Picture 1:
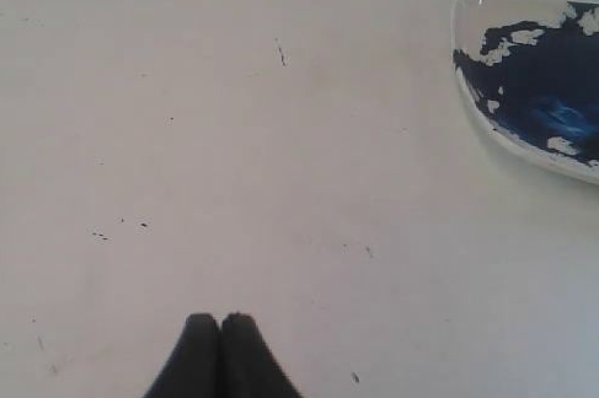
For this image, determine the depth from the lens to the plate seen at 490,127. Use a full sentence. In this image, the depth of the plate seen at 490,127 is roughly 39.1 cm.
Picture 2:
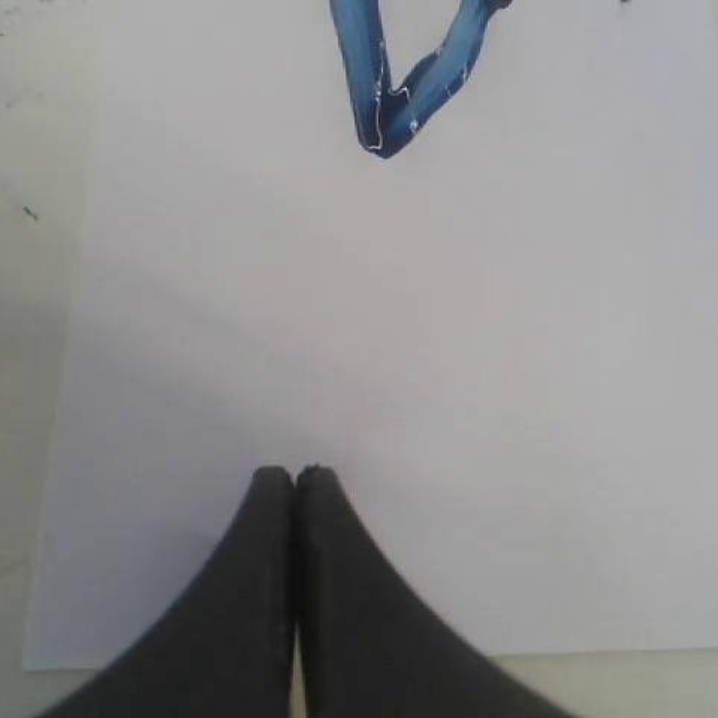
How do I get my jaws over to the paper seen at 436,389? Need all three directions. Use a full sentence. The three-part move needed to put the fingertips on the paper seen at 436,389 is 3.0 cm to the right, 0.6 cm up and 3.9 cm forward.
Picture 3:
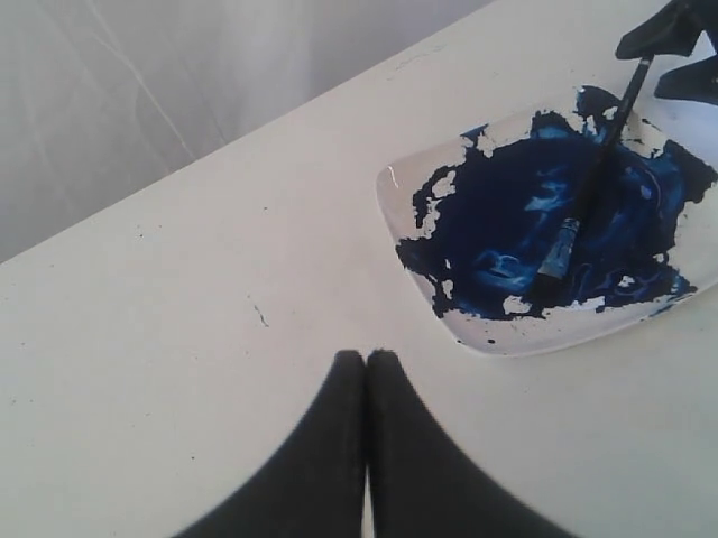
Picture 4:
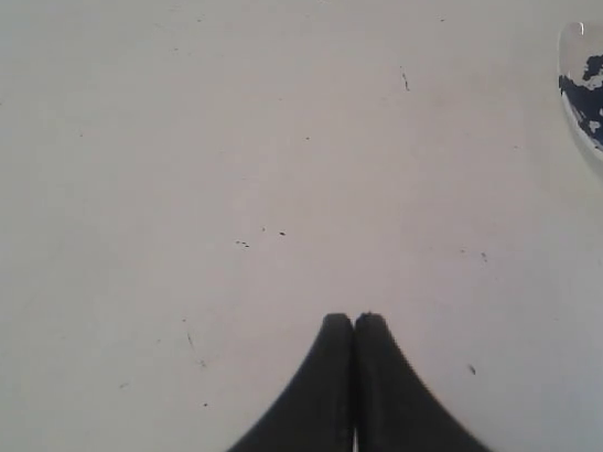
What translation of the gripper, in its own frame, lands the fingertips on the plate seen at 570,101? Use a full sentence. To touch the plate seen at 570,101, the robot must shift its gripper 17.6 cm to the right, 0.0 cm up and 33.3 cm forward.
